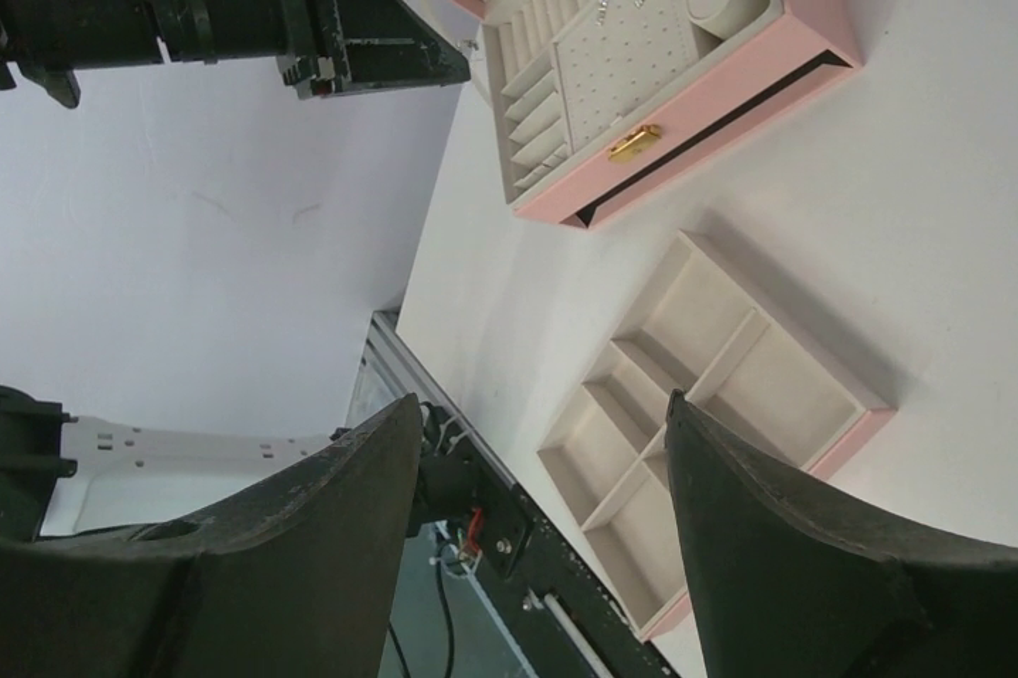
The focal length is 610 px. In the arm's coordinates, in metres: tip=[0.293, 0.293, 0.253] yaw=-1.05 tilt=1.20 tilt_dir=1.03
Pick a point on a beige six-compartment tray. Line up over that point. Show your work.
Beige six-compartment tray: pixel (708, 341)
Going straight down, the gripper lands at: (929, 391)
Offset right in the image ≈ -0.129 m
Offset up in the image ≈ 0.030 m
Image right, in the arm's axes = (cos(yaw), sin(yaw)) = (cos(-1.05), sin(-1.05)) = (0.498, -0.867)
Image up, in the arm's axes = (-sin(yaw), cos(yaw)) = (0.867, 0.498)
Move = offset right * image right + offset up * image up = -0.129 * (0.498, -0.867) + 0.030 * (0.867, 0.498) = (-0.038, 0.127) m
New position = tip + move = (0.293, 0.293) + (-0.038, 0.127) = (0.255, 0.420) m
Distance to move = sqrt((-0.038)^2 + 0.127^2) = 0.133 m
Lined up to begin with (within 0.02 m)? 0.133 >= 0.02, so no
